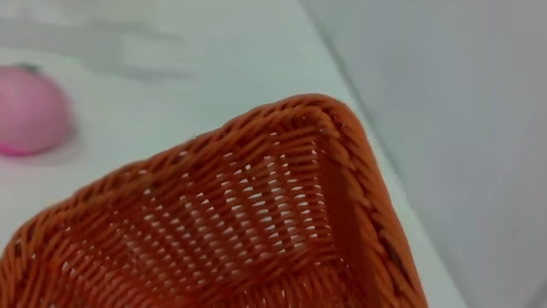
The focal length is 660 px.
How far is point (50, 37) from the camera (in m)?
0.579
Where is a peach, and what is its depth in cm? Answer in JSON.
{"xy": [18, 111], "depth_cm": 43.9}
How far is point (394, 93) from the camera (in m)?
0.574
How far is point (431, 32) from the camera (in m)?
0.520
